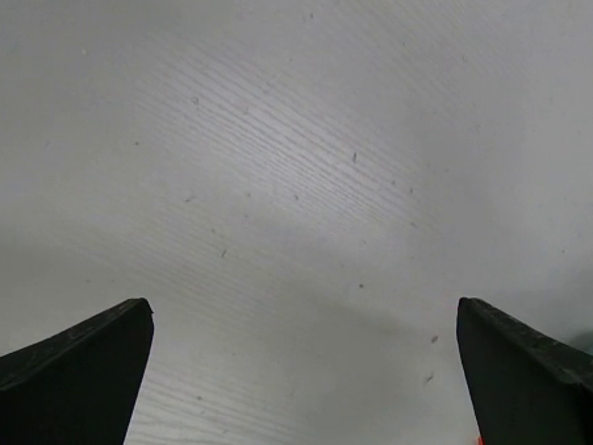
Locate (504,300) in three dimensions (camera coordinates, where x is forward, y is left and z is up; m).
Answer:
(0.346, -0.144, -0.054)

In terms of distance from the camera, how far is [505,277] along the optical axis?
0.343 metres

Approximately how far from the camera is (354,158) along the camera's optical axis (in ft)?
0.923

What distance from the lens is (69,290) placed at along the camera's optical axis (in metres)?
0.229

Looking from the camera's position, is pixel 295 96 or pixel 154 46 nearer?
pixel 154 46

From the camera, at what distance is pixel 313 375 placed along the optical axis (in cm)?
28.8

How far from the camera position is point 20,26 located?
0.689 ft

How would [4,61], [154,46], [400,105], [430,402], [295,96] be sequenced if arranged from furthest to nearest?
[430,402] > [400,105] > [295,96] > [154,46] > [4,61]

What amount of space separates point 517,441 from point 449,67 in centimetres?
24.4

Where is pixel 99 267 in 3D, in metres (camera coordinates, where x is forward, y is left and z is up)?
(0.233, 0.088, -0.021)

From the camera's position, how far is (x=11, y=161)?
0.214 meters

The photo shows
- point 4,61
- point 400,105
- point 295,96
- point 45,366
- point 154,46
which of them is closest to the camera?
point 45,366

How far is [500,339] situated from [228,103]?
0.177 m

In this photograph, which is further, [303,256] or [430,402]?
[430,402]

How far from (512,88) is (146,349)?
0.277 meters

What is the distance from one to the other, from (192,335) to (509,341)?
180 millimetres

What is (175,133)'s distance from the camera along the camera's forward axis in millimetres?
240

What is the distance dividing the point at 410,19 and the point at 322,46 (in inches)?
2.28

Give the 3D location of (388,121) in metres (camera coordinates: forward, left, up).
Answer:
(0.287, -0.051, 0.056)

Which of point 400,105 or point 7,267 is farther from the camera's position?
point 400,105

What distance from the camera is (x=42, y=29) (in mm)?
213

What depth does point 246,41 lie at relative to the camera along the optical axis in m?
0.248
